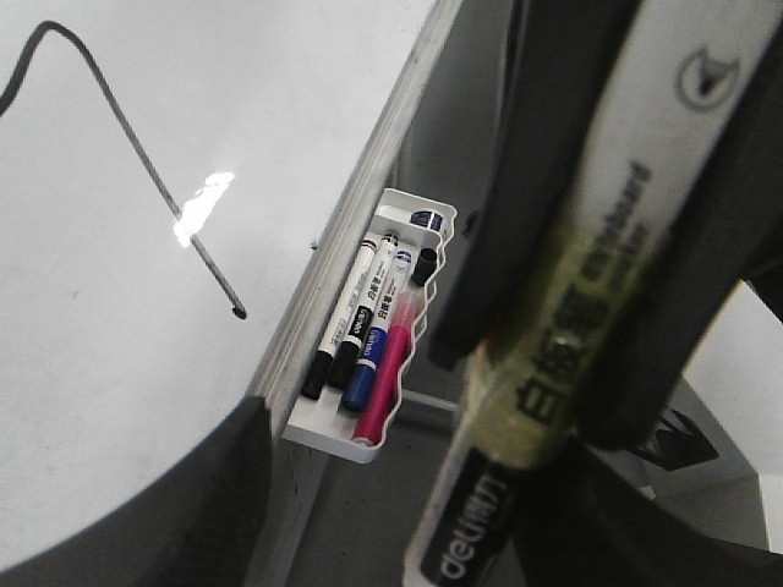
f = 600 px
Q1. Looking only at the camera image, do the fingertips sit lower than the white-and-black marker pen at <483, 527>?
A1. No

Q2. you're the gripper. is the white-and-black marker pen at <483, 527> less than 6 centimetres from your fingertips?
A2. Yes

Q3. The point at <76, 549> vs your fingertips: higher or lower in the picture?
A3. Lower

